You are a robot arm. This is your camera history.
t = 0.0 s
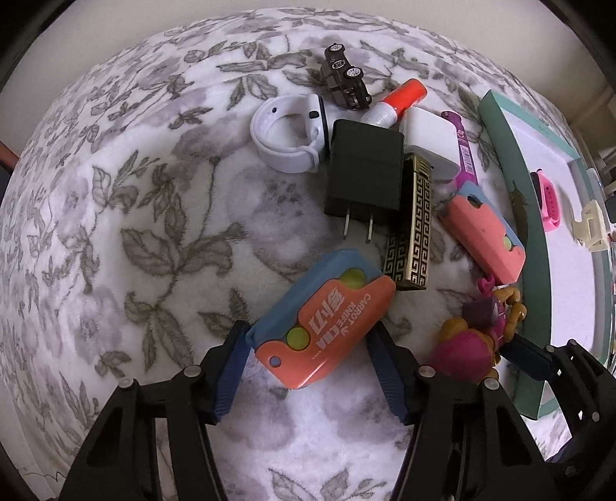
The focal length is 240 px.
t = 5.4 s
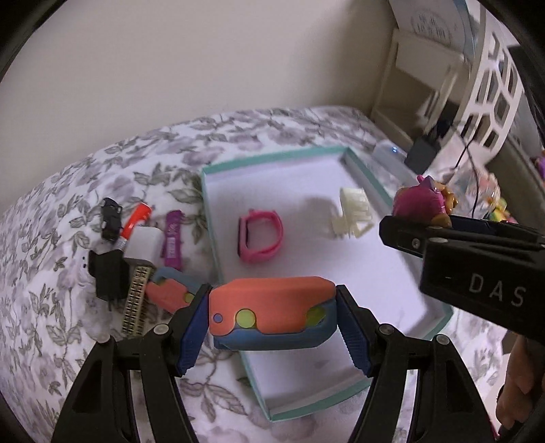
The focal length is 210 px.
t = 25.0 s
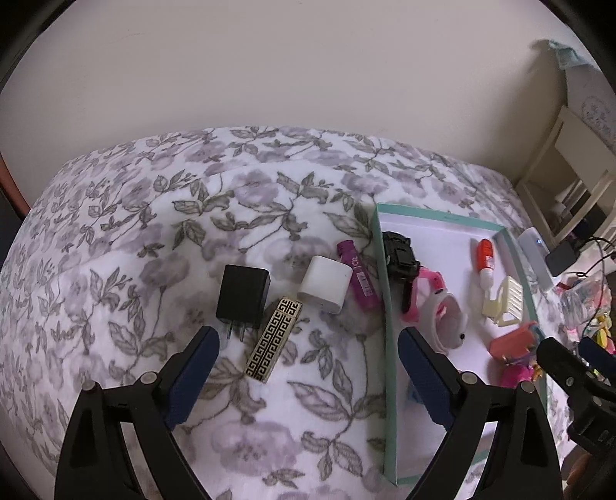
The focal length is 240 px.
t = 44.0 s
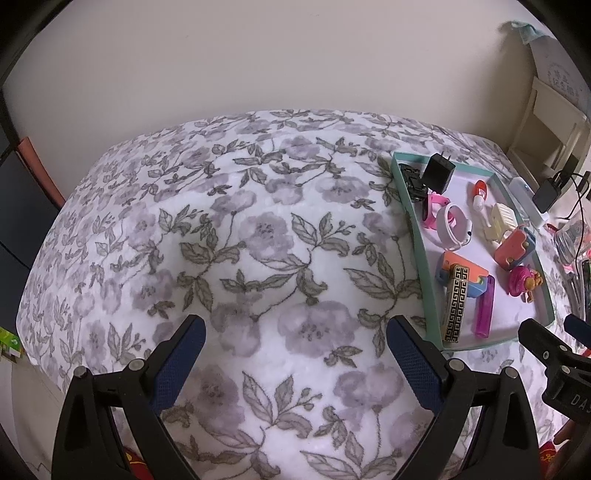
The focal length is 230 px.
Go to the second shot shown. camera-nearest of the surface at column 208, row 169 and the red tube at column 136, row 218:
the red tube at column 136, row 218
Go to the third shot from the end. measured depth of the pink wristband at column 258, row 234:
9.3 in
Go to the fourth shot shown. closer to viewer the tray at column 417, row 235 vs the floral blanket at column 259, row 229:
the tray
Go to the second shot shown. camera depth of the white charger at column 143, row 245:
7.8 in
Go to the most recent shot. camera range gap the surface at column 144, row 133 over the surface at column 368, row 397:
14.3 in
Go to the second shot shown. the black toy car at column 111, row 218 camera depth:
8.5 in
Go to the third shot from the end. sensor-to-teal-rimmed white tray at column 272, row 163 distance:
11.3 in
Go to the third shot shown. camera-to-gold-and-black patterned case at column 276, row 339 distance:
7.6 in
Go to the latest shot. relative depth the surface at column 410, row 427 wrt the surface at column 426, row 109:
-10.4 in
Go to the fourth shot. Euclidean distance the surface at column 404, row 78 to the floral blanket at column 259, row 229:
19.2 in
